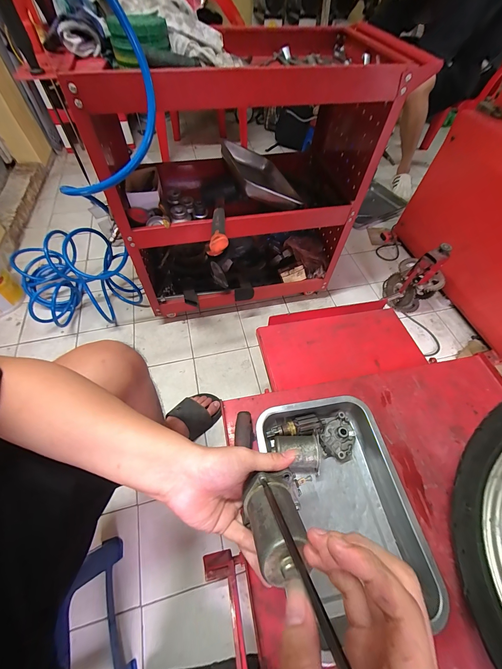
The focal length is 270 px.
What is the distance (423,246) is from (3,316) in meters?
1.722

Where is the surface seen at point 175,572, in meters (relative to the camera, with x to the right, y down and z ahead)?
(-0.176, 0.555, 0.622)

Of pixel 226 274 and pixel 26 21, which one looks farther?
pixel 226 274

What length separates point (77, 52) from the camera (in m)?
0.447

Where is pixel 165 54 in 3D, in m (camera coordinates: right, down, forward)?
(-0.145, -0.473, 0.448)

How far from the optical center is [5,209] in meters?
1.197

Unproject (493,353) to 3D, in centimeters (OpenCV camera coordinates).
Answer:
(86.6, 6.9, 94.9)

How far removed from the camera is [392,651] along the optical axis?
0.422 feet

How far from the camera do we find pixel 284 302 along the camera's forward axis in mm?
1095

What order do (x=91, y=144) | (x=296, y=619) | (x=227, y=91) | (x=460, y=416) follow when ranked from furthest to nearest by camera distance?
1. (x=91, y=144)
2. (x=460, y=416)
3. (x=227, y=91)
4. (x=296, y=619)

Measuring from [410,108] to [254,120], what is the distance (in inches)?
48.27

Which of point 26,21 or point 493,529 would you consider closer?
point 493,529

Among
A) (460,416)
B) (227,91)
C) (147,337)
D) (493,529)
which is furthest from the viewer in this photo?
(147,337)

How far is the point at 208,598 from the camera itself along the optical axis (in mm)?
601

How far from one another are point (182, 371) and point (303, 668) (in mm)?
805

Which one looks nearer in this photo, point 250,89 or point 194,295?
point 250,89

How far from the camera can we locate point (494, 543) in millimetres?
352

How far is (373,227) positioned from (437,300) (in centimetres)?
49.7

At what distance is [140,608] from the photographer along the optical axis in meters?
0.587

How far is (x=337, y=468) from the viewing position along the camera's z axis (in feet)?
1.525

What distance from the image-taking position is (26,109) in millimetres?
1512

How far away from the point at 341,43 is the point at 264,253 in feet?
1.988

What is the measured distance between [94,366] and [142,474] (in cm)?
15.8
